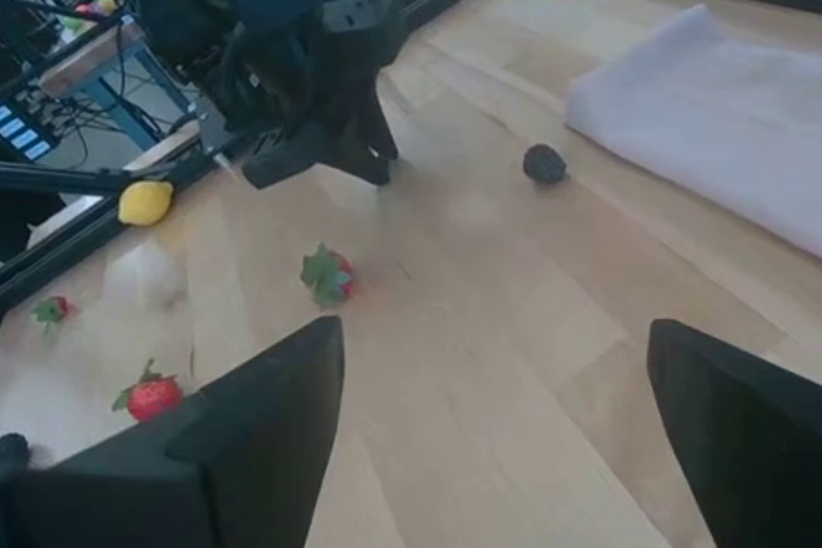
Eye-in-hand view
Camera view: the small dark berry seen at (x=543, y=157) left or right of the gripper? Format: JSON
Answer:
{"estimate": "right"}
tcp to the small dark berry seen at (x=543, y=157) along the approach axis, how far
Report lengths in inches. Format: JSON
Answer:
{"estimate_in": 11.1}
